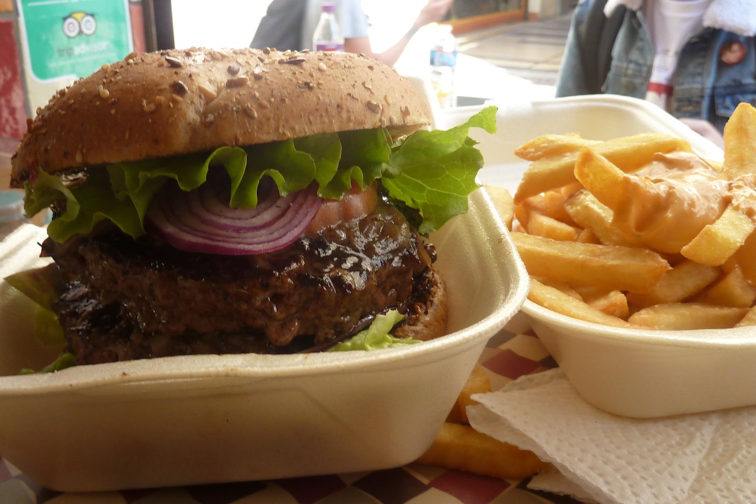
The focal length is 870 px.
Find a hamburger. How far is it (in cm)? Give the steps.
Pixel: (243, 202)
Endpoints: (27, 210), (475, 185)
Apparent size = √((475 - 27)² + (210 - 185)²) = 449 px
Physical size ≈ 12.6 cm
Distance = focal length × physical size / apparent size = 870 × 12.6 / 449 = 24.4 cm
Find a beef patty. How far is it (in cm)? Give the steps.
Pixel: (236, 290)
Endpoints: (53, 309), (429, 271)
Apparent size = √((429 - 53)² + (309 - 271)²) = 378 px
Physical size ≈ 10.8 cm
Distance = focal length × physical size / apparent size = 870 × 10.8 / 378 = 24.9 cm
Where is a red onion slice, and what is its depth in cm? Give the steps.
Pixel: (230, 223)
Endpoints: (148, 221), (315, 214)
Apparent size = √((315 - 148)² + (221 - 214)²) = 167 px
Physical size ≈ 4.6 cm
Distance = focal length × physical size / apparent size = 870 × 4.6 / 167 = 24.0 cm
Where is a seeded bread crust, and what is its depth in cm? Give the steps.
Pixel: (212, 107)
Endpoints: (28, 128), (411, 85)
Apparent size = √((411 - 28)² + (128 - 85)²) = 385 px
Physical size ≈ 10.4 cm
Distance = focal length × physical size / apparent size = 870 × 10.4 / 385 = 23.5 cm
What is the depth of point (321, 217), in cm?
26.1
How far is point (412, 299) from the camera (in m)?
0.281
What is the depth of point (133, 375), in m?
0.193
